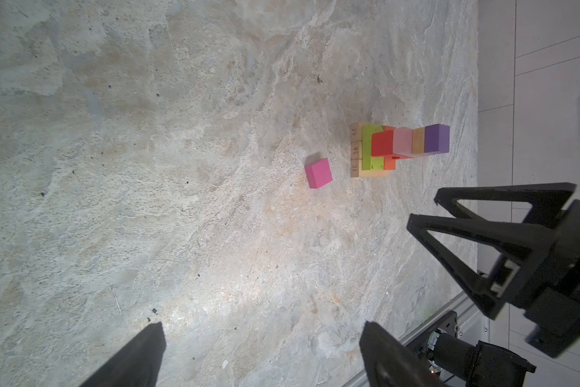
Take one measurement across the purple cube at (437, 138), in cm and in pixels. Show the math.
Real span ≈ 3.2 cm
Endpoints: (437, 124), (437, 153)
Span in the image = 153 - 124 = 29 px
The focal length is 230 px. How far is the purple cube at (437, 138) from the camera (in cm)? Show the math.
Distance from the camera = focal length * real span / span in the image = 230 * 3.2 / 29 = 25.4 cm
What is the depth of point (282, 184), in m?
0.291
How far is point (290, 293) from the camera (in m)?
0.306
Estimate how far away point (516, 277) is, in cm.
14.3
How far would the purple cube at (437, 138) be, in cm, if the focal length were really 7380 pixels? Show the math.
Distance from the camera = focal length * real span / span in the image = 7380 * 3.2 / 29 = 814.3 cm
